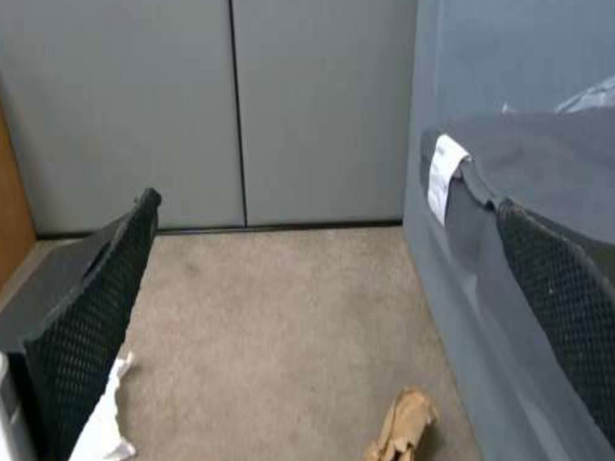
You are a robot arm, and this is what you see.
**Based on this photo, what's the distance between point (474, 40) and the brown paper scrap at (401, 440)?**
0.509 meters

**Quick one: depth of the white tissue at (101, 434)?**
0.569 meters

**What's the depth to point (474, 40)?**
0.687 meters

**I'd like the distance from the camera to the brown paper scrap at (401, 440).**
0.497 meters

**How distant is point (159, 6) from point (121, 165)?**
0.296 meters

